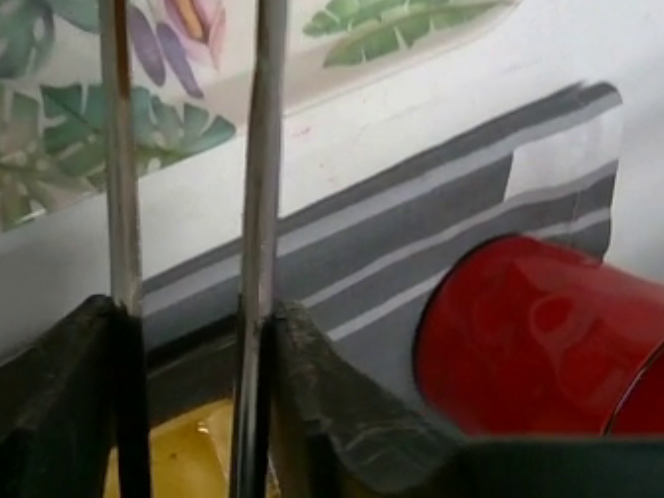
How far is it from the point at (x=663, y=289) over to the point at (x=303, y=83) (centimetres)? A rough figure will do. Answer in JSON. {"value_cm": 14}
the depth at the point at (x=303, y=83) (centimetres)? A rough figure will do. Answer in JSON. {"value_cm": 24}
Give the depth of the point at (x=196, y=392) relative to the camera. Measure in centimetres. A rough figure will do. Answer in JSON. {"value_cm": 23}
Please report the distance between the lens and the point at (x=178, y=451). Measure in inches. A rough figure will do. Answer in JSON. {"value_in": 10}
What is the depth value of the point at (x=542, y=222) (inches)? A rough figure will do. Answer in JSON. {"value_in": 13}
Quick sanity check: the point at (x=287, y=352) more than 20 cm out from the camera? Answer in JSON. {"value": false}
